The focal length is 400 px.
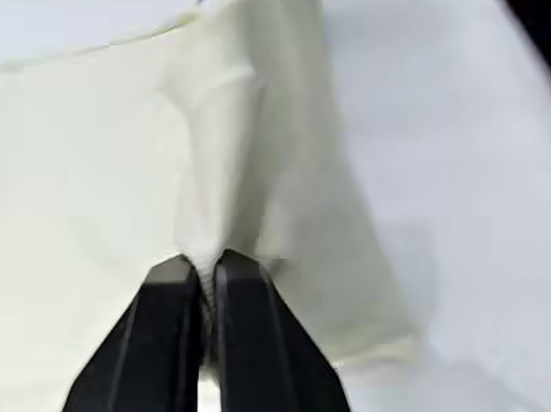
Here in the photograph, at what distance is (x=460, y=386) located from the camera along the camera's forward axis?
180 millimetres

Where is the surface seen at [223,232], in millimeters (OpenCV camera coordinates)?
(-12, 6, 88)

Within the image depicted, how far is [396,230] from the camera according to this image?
0.741 ft

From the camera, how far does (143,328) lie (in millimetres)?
63

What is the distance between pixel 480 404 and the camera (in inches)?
6.89

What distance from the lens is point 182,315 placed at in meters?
0.065

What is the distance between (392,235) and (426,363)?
6.8cm

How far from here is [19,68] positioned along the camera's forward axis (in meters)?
0.362

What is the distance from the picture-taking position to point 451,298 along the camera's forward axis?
20.4 cm

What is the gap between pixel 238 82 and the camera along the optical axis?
3.92 inches

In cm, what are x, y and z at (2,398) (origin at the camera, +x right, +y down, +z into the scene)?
(-14.9, 10.4, 19.7)

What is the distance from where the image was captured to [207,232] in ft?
0.287

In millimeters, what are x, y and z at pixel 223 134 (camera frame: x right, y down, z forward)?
(-12, -16, 95)
